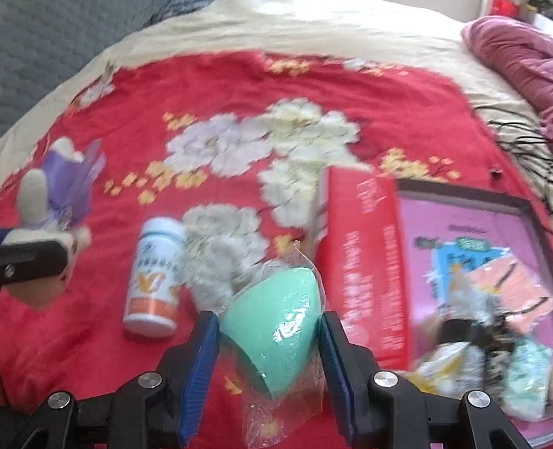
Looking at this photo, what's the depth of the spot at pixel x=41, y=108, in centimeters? 60.6 centimeters
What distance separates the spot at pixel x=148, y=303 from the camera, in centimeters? 24.5 centimeters
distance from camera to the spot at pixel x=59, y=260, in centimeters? 13.2 centimeters
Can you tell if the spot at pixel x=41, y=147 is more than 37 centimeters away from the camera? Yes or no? yes
